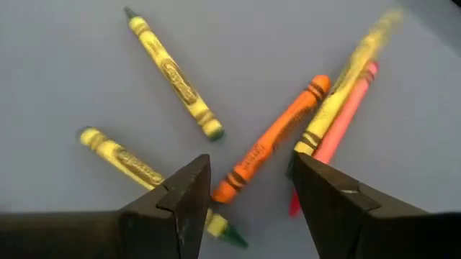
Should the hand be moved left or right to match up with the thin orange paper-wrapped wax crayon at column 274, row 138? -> I'd say right.
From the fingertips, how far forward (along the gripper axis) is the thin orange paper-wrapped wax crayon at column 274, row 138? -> Approx. 0.008 meters.
